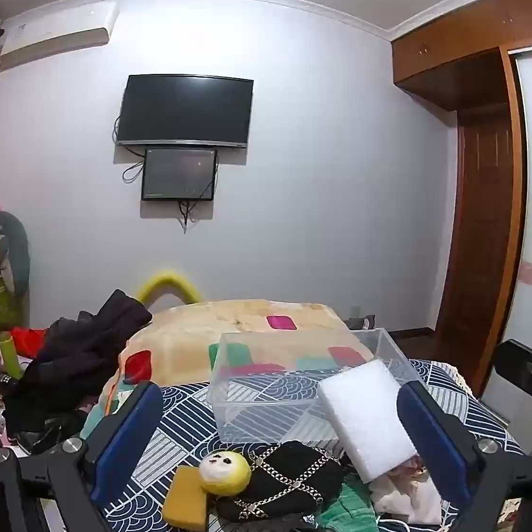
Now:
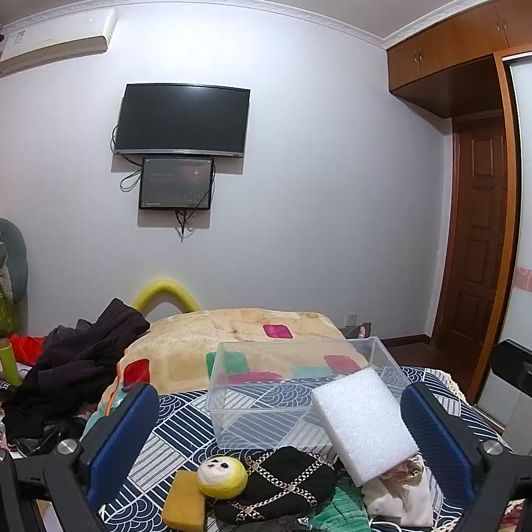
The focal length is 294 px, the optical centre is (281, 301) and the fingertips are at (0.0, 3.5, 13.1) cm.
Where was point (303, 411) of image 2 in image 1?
[308, 404]
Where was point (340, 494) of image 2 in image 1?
[346, 491]
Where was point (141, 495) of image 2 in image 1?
[141, 491]
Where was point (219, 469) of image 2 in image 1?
[222, 465]
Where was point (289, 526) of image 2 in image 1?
[294, 524]
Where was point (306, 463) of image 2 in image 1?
[312, 458]
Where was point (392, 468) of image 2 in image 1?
[400, 464]
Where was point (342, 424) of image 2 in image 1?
[349, 417]
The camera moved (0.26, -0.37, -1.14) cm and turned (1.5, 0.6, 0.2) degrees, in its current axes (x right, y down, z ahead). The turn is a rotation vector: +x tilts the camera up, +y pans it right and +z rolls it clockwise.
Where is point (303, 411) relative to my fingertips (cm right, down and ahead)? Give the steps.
Same point in image 1: (308, 404)
Lens distortion: small
Corrected for the turn = (308, 404) rotated by (-1.5, -0.6, -0.2) degrees = (306, 413)
Shift in x = 306 - 303 = 3 px, too small to triangulate
Estimated depth ≈ 30.9 cm
Right of the camera ≈ 2.4 cm
Down from the camera ≈ 12.2 cm
Offset = (right, down, depth) - fingertips = (2.4, 12.2, 30.9) - (0.0, 3.5, 13.1) = (2.4, 8.7, 17.8) cm
Would the fingertips close on that exact spot? no
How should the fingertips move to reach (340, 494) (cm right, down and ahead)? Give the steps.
Same point in image 1: (346, 491)
Lens distortion: too large to triangulate
Estimated depth ≈ 24.4 cm
Right of the camera ≈ 5.9 cm
Down from the camera ≈ 19.3 cm
Offset = (right, down, depth) - fingertips = (5.9, 19.3, 24.4) - (0.0, 3.5, 13.1) = (5.9, 15.8, 11.3) cm
Would the fingertips close on that exact spot? no
